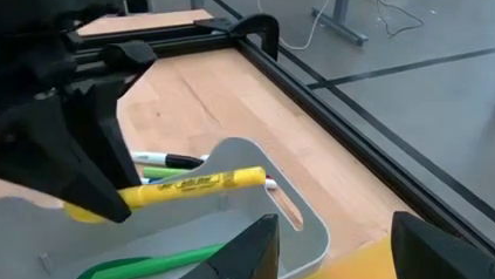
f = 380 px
**Question:** Would moving the gripper 20 centimetres in its pointing direction leave it still before the grey tray at (x=32, y=247)?
**Answer:** No.

**Question:** alignment move for the grey tray at (x=32, y=247) (cm)? Digits only. Positive means right and up.
**Answer:** (-19.7, -9.3)

